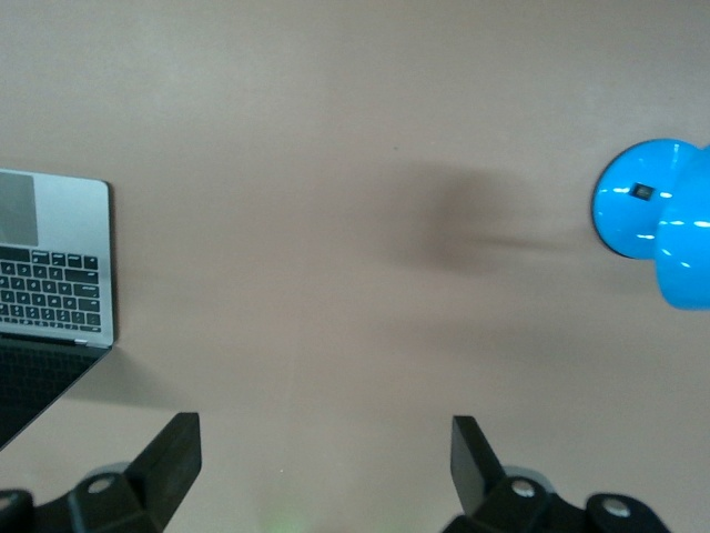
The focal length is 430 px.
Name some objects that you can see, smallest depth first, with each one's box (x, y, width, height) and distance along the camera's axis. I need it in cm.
blue desk lamp: [592, 139, 118, 171]; 48.3 cm
silver laptop: [0, 169, 114, 278]; 53.7 cm

